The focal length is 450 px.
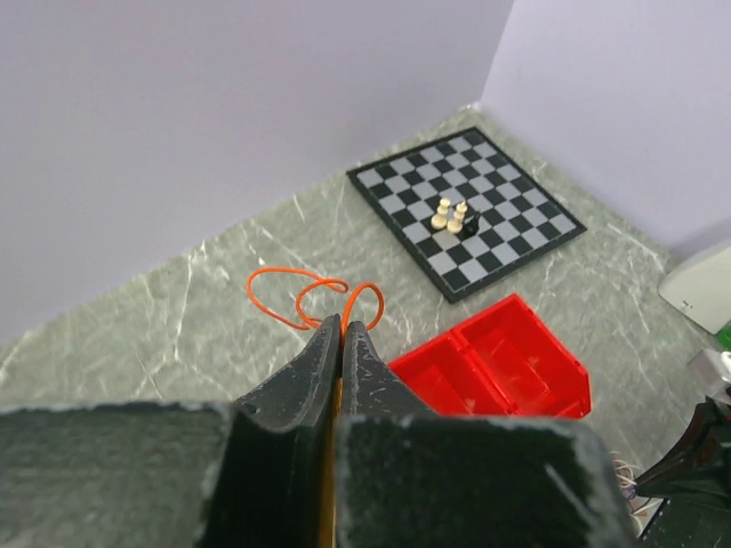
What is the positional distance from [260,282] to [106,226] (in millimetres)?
222

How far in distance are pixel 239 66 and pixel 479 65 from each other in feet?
1.820

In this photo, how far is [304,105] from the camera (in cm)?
67.7

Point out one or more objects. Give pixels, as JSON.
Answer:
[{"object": "wire", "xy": [299, 295]}]

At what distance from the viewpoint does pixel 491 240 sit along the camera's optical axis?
755 millimetres

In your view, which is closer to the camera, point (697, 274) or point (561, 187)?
point (697, 274)

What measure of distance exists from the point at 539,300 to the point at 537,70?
1.556 feet

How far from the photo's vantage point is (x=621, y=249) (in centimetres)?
80.1

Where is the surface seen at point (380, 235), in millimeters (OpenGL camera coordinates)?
(29, 70, -764)

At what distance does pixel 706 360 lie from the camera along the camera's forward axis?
396 mm

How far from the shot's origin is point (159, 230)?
653 mm

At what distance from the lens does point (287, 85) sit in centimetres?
63.0

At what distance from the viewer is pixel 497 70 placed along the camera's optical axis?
941 millimetres

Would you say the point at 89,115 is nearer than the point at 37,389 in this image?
Yes

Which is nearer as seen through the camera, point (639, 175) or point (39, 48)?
point (39, 48)

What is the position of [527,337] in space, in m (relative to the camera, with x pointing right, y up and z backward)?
(0.231, -0.086, -0.630)

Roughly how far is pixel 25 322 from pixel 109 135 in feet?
0.972

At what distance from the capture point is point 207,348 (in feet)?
2.040
